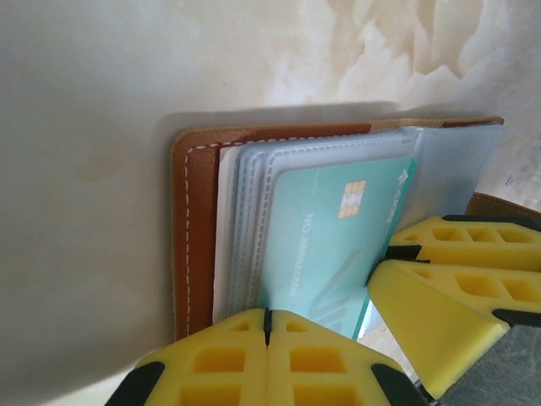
Question: How far does the camera sit from point column 526, row 355 (cm)? Roughly is fine.
Answer: 9 cm

Question: How far does the camera sit from point column 96, row 211 (cm)? Roughly is fine.
Answer: 6 cm

Question: How far does the camera sit from point column 216, row 26 (cm)? Roughly is fine.
Answer: 6 cm

Question: How far does the camera sit from point column 92, row 304 (cm)? Roughly is fine.
Answer: 7 cm

Question: How far does the camera sit from point column 514, row 106 (cm)? Roughly is fine.
Answer: 17 cm

Question: How far does the camera sit from point column 303, row 197 (cm)? Roughly is fine.
Answer: 8 cm

Question: In this picture, how far from the camera is point column 30, row 190 (cm)? Roughly is fine.
Answer: 5 cm

